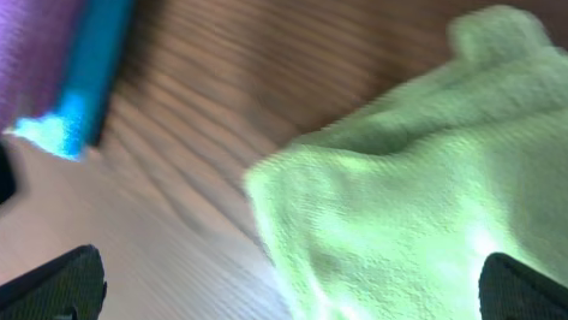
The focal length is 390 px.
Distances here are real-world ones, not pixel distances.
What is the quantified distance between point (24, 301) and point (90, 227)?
8.07 inches

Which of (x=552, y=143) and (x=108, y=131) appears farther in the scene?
(x=108, y=131)

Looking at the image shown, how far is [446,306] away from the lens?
0.13 metres

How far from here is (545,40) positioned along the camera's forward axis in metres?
0.14

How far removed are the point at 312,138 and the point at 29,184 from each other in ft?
0.77

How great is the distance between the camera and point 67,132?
236 millimetres

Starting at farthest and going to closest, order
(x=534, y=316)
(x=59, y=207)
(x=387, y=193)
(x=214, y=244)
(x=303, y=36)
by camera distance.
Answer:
(x=59, y=207) > (x=214, y=244) > (x=303, y=36) > (x=387, y=193) > (x=534, y=316)

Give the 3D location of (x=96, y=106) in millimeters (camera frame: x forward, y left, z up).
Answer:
(243, 117, 34)

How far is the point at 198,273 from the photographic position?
0.21 metres

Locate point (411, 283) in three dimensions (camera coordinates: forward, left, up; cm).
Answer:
(13.7, -4.4, -4.2)

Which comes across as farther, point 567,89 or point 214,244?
point 214,244

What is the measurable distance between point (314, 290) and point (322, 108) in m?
0.08

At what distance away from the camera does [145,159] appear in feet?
0.77

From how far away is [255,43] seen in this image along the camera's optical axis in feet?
0.65

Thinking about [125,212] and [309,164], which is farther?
[125,212]

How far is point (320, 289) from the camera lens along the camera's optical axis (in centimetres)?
15.1

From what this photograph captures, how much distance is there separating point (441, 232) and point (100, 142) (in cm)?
21.5

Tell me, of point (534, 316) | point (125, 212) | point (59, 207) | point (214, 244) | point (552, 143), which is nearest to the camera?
point (534, 316)

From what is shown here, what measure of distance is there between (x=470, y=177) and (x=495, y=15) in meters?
0.06

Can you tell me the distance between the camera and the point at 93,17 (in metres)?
0.22

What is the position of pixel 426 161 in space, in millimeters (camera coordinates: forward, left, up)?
(135, -50, -1)

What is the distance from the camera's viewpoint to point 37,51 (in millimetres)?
191

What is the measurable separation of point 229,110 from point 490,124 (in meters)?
0.12
